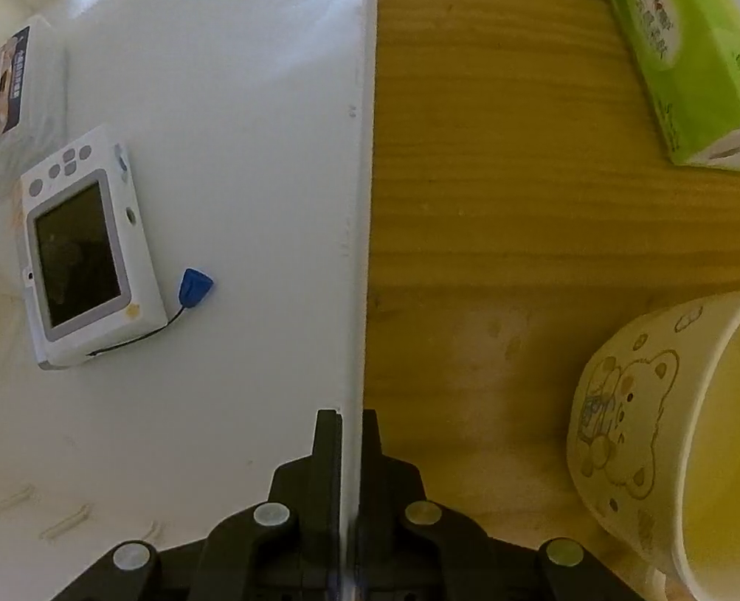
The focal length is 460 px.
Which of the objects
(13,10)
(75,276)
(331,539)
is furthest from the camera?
(13,10)

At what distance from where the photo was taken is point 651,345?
146 mm

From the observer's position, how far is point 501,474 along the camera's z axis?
0.665 ft

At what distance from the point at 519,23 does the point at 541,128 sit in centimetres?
7.5

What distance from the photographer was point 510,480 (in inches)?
7.96

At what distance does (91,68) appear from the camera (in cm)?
19.0

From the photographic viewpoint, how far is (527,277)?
213mm

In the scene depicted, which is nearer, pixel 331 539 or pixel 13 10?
pixel 331 539

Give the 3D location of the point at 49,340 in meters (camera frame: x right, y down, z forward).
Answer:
(-0.129, 0.016, 0.151)

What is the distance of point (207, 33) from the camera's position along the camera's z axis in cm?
19.4

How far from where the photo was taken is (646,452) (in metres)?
0.123

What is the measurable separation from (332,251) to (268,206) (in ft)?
0.110

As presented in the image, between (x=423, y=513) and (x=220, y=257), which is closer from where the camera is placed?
(x=423, y=513)

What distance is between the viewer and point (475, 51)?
227 millimetres

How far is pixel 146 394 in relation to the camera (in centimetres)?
17.6

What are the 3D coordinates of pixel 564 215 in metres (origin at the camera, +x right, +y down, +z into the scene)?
(0.100, -0.043, 0.216)

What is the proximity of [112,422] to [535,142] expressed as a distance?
24.8cm

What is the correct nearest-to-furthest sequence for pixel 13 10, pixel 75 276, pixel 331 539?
pixel 331 539, pixel 75 276, pixel 13 10

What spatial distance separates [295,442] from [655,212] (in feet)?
0.722

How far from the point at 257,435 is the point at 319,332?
0.049m

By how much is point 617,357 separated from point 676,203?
117 millimetres

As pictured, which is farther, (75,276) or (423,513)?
(75,276)

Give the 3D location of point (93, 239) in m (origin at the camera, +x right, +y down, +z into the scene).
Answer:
(-0.110, -0.025, 0.158)
